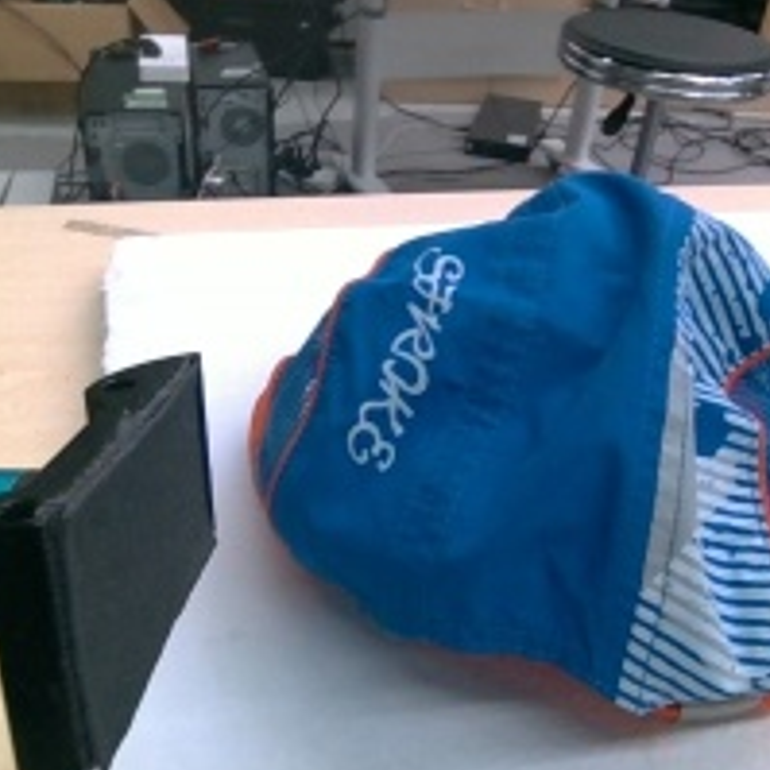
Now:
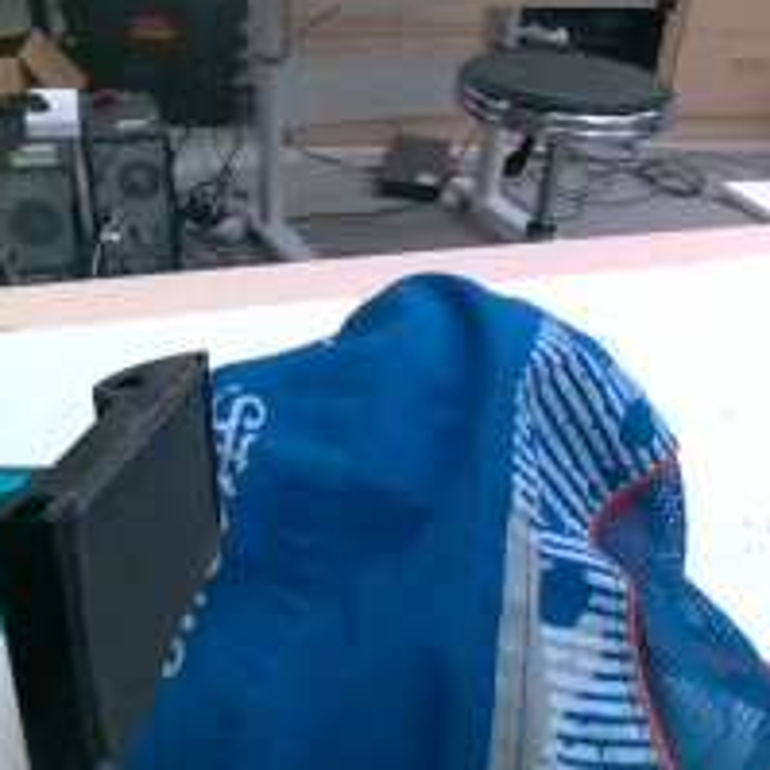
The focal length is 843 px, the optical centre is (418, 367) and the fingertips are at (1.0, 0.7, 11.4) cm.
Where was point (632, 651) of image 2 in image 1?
[761, 481]
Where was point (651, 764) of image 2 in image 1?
out of view
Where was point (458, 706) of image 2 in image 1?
[628, 489]
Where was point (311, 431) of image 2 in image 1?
[502, 284]
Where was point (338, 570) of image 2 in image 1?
[524, 395]
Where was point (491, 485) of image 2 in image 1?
[659, 324]
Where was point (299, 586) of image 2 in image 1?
[492, 405]
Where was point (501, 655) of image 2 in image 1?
[663, 455]
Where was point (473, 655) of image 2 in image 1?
[642, 452]
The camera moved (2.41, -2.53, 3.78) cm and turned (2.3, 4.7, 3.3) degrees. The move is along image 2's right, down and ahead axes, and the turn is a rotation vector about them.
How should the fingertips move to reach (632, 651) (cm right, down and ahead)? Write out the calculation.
Same point in image 1: (761, 481)
Lens distortion: small
Without the rotation = (761, 481) rotated by (-2.3, -4.7, -3.3) degrees = (691, 494)
Parallax in y = 494 - 651 = -157 px
Pixels from centre = 494 - 367 = 127 px
Depth = (focal length * move down - pixels from centre * move ahead) / parallax = (843 * (-2.53) - 127 * 3.78) / (-157) = (-2132.79 - 480.06) / (-157) = -2612.85 / (-157) = 16.6 cm
Right of the camera = (x - centre x) * depth / focal length = (632 - 418) * 16.6 / 843 = 4.2 cm
Down from the camera = (y - centre y) * depth / focal length = (651 - 367) * 16.6 / 843 = 5.6 cm
From the fingertips = (right, down, depth) - fingertips = (4.2, 5.6, 16.6) - (1.0, 0.7, 11.4) = (3.2, 4.9, 5.2) cm
Would the fingertips close on that exact spot? no
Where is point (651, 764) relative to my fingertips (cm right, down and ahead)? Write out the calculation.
Same point in image 1: out of view, so can't triangulate
Depth by eye ~ 15.5 cm
Right of the camera = (x - centre x) * depth / focal length = (651 - 418) * 15.5 / 843 = 4.3 cm
Down from the camera = (y - centre y) * depth / focal length = (764 - 367) * 15.5 / 843 = 7.3 cm
From the fingertips = (right, down, depth) - fingertips = (4.3, 7.3, 15.5) - (1.0, 0.7, 11.4) = (3.3, 6.6, 4.1) cm
Would the fingertips close on that exact spot? no
